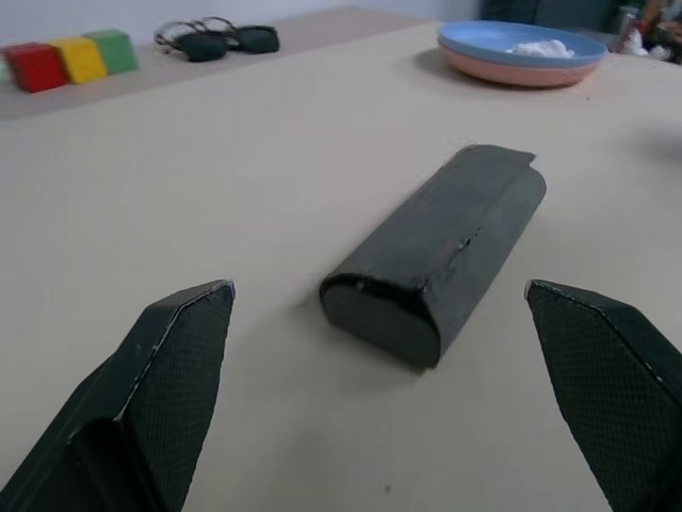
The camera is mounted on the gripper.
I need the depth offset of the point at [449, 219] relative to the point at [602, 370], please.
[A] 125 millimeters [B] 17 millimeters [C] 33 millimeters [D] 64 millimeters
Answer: [A]
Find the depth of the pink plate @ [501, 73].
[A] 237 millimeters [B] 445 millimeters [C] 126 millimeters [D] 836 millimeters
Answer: [B]
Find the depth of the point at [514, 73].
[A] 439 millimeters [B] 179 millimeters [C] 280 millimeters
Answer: [A]
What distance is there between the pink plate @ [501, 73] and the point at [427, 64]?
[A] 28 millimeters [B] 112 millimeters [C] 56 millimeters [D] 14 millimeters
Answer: [B]
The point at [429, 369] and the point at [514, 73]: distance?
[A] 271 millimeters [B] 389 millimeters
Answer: [B]
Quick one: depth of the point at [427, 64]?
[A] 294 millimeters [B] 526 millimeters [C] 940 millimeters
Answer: [B]
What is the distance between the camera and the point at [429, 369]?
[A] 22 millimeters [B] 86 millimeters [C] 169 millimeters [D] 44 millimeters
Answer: [C]
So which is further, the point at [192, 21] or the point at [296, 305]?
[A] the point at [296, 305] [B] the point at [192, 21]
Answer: [B]
